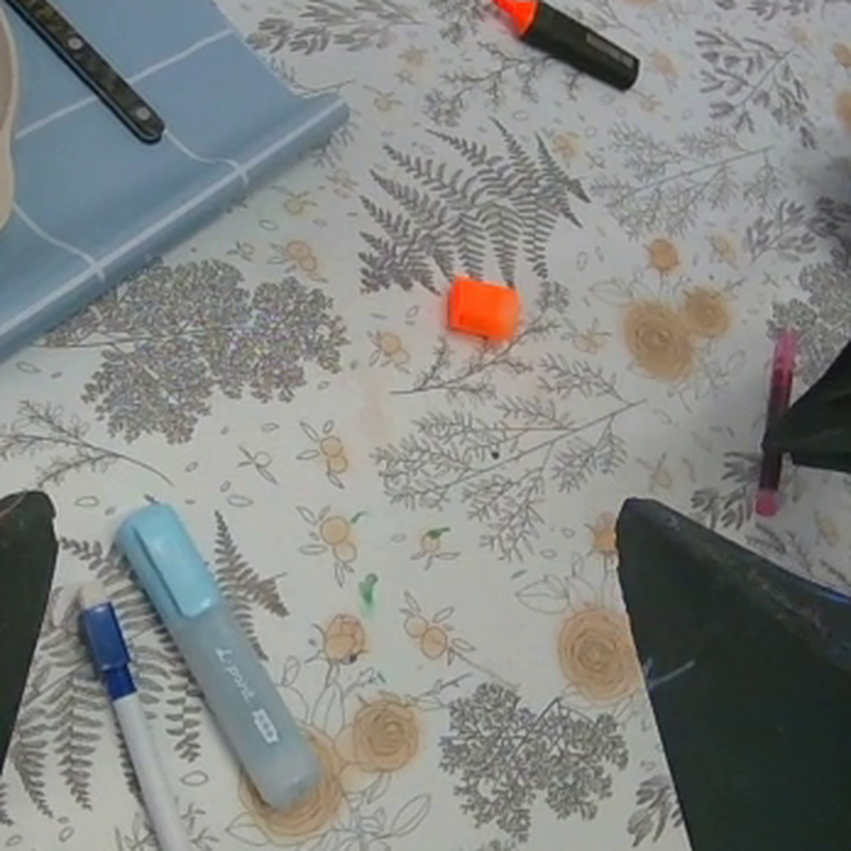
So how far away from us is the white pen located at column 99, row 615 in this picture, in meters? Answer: 0.336 meters or so.
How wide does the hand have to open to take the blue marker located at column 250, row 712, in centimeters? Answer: Just about 2.3 centimeters.
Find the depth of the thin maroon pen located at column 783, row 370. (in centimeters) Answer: Estimated at 51.3 centimeters.
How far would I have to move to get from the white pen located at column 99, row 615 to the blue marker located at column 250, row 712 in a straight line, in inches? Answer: ~2.5 inches
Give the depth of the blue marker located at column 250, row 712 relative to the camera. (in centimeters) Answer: Roughly 34.2 centimeters from the viewpoint.
